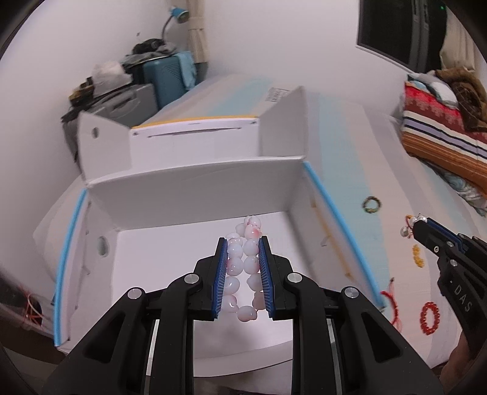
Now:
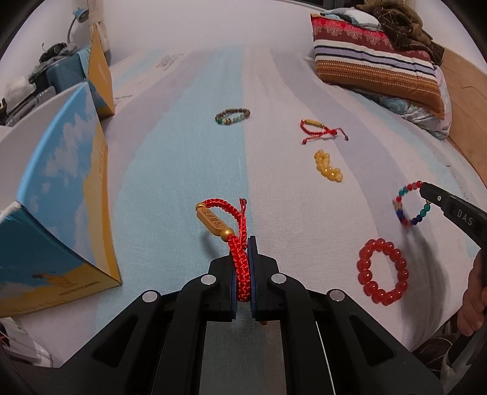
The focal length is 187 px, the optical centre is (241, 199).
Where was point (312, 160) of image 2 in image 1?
[410, 251]
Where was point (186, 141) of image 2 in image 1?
[352, 226]
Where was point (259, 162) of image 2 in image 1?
[391, 252]
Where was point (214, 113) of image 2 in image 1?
[358, 198]
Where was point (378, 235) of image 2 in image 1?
[430, 300]
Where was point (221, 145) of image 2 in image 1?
[372, 235]
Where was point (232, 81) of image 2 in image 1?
[351, 151]
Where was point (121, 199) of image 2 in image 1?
hidden
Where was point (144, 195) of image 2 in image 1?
hidden
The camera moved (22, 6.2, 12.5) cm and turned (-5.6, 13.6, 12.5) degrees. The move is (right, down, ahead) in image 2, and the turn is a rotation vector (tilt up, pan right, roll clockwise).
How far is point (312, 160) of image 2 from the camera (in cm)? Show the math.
Same point in image 1: (410, 251)
Lens distortion: too large to triangulate
Depth ≈ 23.4 cm
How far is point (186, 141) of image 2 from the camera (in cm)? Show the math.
Same point in image 1: (352, 226)
Lens distortion: too large to triangulate
Depth ≈ 24.6 cm
